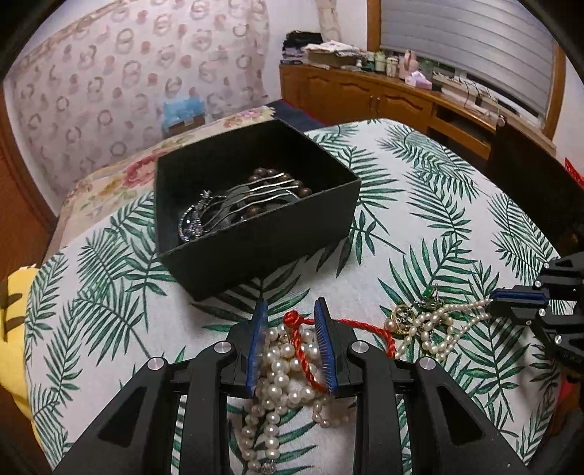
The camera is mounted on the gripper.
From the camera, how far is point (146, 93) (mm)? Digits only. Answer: 1193
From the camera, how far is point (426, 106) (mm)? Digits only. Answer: 871
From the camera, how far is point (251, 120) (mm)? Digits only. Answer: 1086
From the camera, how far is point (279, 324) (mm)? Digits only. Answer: 137
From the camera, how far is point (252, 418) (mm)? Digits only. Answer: 97
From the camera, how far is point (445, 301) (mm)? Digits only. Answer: 137
